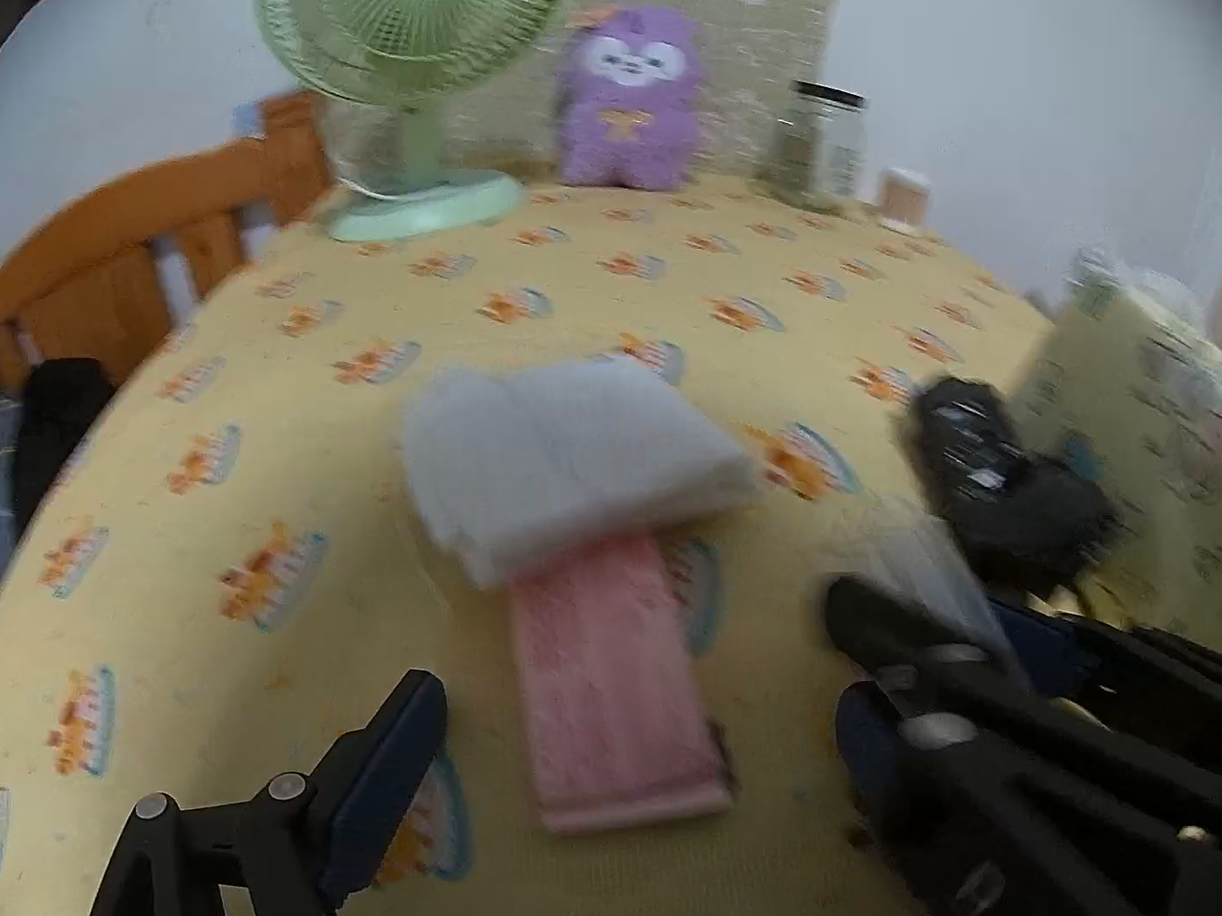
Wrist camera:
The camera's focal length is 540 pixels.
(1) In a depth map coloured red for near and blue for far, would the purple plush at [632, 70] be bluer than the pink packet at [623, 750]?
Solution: yes
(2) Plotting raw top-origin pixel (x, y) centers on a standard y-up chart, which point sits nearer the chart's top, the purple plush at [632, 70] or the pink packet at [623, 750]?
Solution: the pink packet
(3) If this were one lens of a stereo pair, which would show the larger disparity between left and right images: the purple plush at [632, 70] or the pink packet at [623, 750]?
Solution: the pink packet
